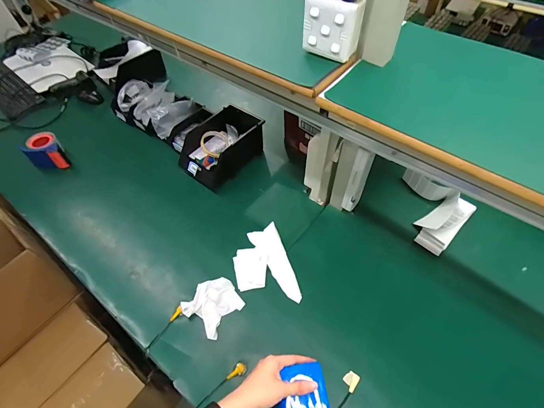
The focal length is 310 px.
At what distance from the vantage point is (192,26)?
696 millimetres

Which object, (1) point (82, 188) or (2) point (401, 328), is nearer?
(2) point (401, 328)

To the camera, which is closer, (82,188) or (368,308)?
(368,308)

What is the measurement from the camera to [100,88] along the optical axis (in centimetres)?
133.5

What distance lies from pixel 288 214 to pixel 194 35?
50.8cm

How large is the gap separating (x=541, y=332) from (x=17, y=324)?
1.44 metres

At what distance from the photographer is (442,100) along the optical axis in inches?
21.38

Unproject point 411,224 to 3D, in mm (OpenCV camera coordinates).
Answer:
(397, 59, 888)

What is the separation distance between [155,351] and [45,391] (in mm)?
619

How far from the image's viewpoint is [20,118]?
120.4cm

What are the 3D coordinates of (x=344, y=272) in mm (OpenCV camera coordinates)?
(183, 172, 784)

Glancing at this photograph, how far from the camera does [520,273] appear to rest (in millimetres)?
810

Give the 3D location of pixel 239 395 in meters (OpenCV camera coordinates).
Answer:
(-0.048, 0.286, 0.465)

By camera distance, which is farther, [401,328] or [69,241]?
[69,241]

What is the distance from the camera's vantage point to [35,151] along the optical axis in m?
1.04

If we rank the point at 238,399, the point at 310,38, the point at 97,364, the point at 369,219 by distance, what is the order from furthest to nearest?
the point at 97,364
the point at 369,219
the point at 310,38
the point at 238,399

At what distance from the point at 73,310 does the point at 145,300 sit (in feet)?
1.91

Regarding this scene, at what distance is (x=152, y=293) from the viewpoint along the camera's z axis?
0.79 metres

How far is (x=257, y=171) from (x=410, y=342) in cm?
63.1

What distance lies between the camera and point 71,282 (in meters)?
1.10

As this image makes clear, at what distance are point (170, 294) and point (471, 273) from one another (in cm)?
75.0

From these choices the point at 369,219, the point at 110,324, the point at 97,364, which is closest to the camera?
the point at 369,219

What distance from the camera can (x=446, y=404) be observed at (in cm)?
63.0
